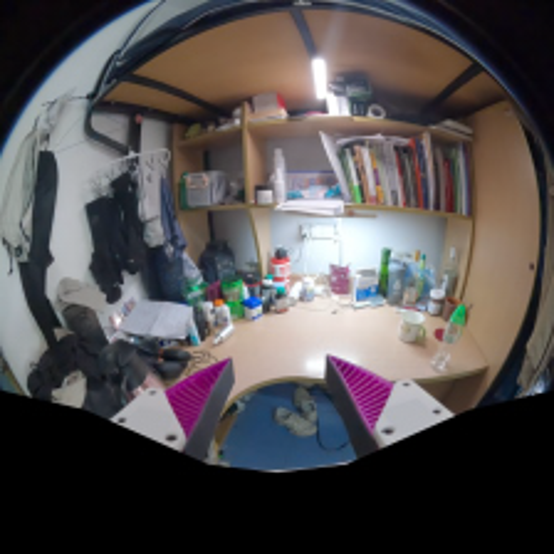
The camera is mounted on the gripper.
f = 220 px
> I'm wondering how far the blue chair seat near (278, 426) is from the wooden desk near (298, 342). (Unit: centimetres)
~73.6 cm
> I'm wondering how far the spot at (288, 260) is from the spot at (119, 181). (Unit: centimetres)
~84.1 cm
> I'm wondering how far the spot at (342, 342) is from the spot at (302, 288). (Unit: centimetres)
~36.2 cm
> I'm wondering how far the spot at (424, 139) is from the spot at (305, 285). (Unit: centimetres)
~85.9 cm
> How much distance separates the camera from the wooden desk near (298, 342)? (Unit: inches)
Roughly 29.8 in.
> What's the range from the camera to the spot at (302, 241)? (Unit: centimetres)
Estimated at 120.6 cm.
